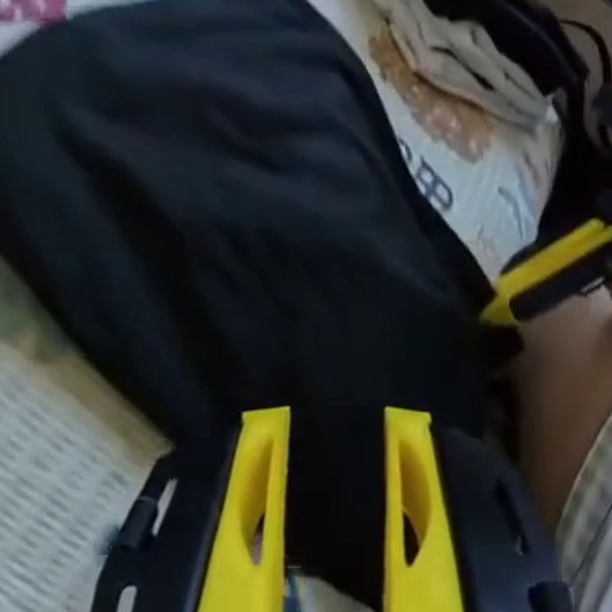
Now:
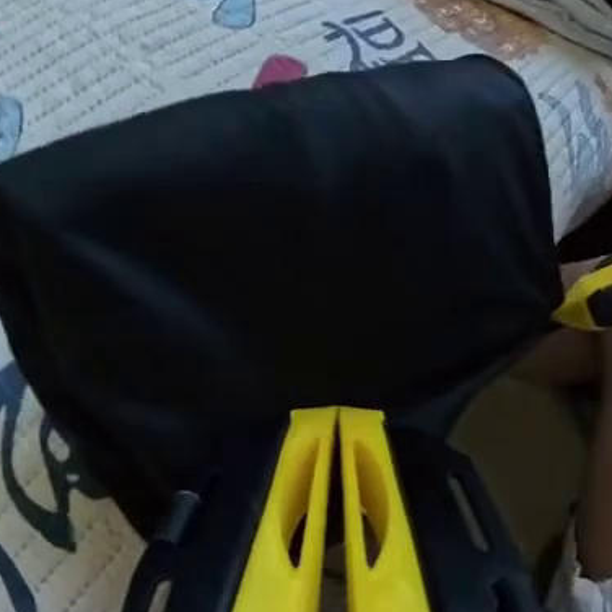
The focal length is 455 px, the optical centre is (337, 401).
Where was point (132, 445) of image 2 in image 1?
[341, 531]
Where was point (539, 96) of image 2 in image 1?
[496, 191]
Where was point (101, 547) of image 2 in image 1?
[320, 607]
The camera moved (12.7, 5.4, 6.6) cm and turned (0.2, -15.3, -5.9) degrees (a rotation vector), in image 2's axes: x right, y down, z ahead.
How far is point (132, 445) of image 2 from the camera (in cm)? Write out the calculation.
Match in image 1: (341, 531)
Lens distortion: too large to triangulate
Estimated depth ~ 15.1 cm
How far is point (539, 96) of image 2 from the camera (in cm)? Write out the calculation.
Match in image 1: (496, 191)
Lens distortion: too large to triangulate
Estimated depth ~ 29.6 cm
